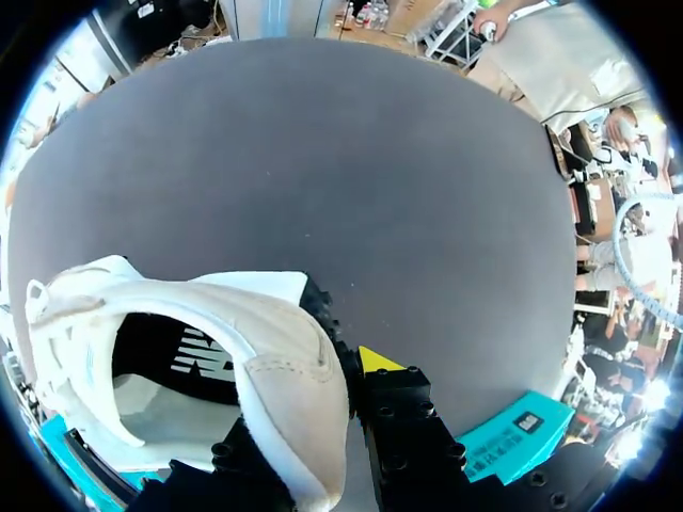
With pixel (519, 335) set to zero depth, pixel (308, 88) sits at -7 cm.
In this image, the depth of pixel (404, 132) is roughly 23 cm.
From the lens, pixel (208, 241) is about 19 cm away.
